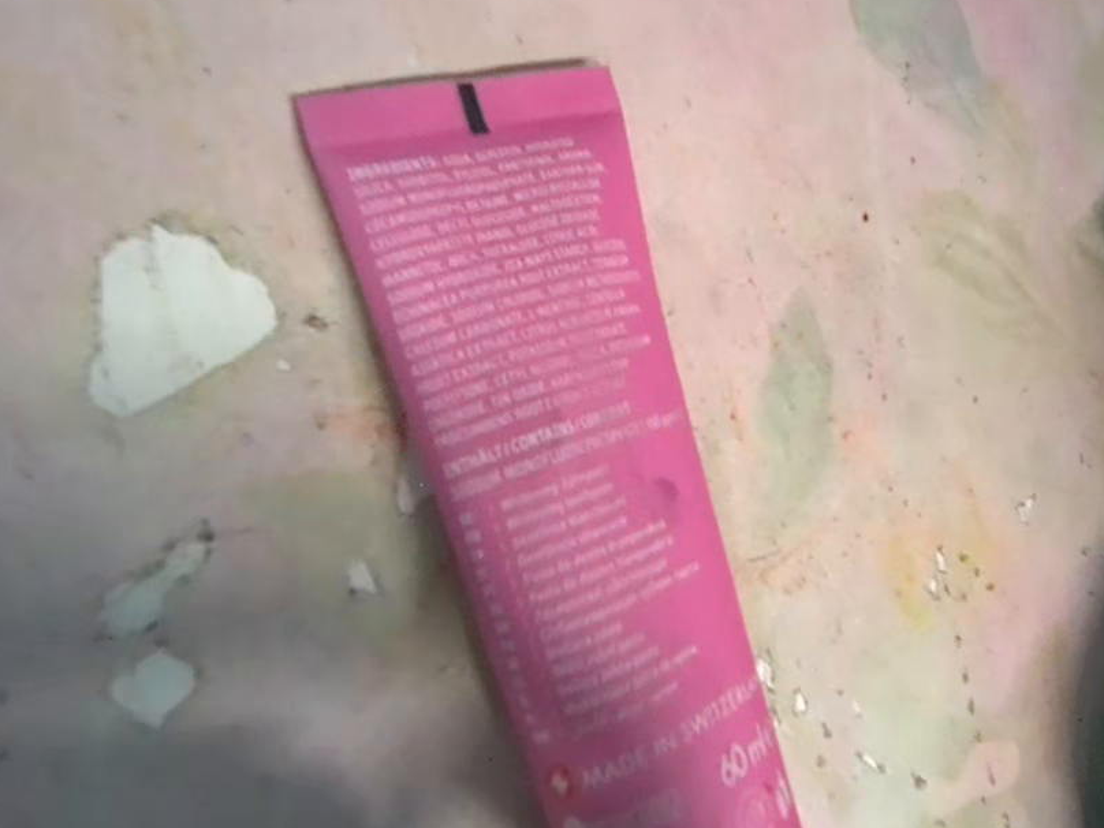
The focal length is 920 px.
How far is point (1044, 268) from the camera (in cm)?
19.8
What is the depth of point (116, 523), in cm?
9.7
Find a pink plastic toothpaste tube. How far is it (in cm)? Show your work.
Location: (478, 179)
Opposite edges: (479, 628), (722, 547)
Apparent span = sqrt((722 - 479)^2 + (628 - 547)^2) = 256 px
Actual span ≈ 3.5 cm
Distance = focal length * actual span / apparent span = 920 * 3.5 / 256 = 12.6 cm
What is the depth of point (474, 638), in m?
0.12
